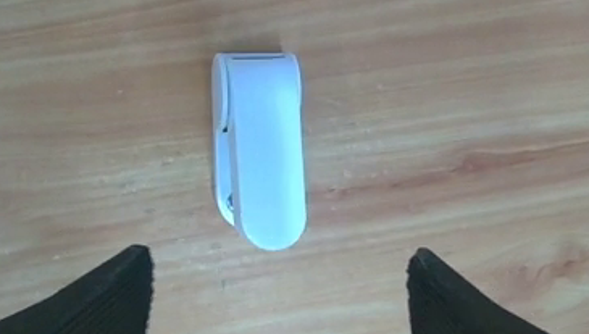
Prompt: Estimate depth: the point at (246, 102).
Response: 22.3 cm

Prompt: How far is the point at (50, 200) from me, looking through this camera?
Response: 24.8 cm

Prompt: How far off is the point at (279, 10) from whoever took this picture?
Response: 25.3 cm

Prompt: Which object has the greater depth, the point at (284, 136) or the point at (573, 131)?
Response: The point at (573, 131)

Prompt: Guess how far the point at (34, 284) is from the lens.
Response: 25.4 cm

